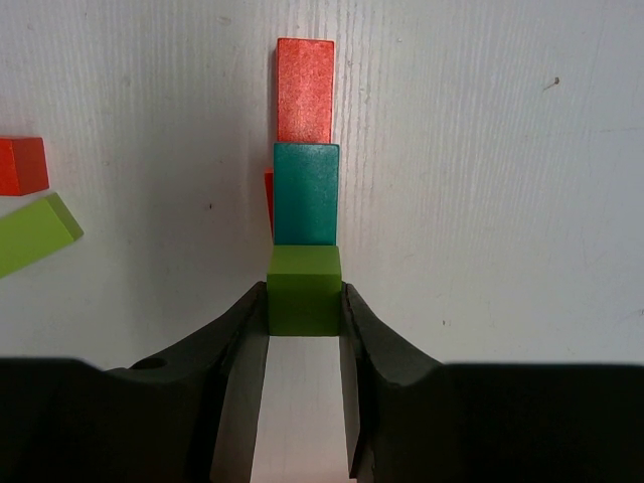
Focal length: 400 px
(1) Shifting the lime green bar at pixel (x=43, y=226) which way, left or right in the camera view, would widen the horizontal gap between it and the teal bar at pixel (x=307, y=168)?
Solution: left
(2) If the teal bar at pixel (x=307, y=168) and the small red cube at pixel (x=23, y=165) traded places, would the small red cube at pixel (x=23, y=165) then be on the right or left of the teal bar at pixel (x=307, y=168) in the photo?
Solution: right
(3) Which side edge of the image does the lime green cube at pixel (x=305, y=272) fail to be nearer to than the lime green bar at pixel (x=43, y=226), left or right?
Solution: left
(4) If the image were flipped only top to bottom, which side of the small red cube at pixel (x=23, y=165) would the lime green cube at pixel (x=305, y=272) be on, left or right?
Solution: right
